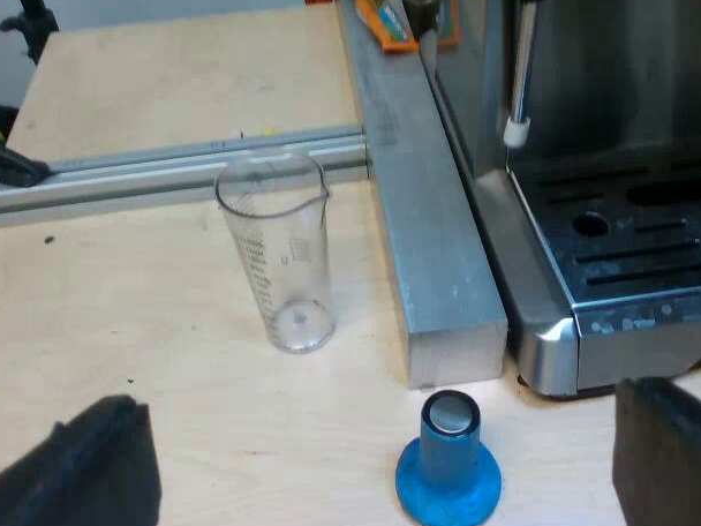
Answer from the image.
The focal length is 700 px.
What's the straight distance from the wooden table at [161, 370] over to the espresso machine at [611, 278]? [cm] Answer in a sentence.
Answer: That's roughly 25 cm.
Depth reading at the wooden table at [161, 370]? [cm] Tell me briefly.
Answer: Roughly 41 cm.
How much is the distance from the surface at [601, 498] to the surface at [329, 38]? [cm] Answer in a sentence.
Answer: I get 48 cm.
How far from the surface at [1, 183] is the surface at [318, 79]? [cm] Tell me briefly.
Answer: roughly 27 cm
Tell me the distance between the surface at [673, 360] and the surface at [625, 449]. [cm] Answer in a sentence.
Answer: My estimate is 27 cm.
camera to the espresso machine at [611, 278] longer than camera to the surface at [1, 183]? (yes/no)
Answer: no
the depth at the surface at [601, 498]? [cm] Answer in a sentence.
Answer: I'd estimate 33 cm.
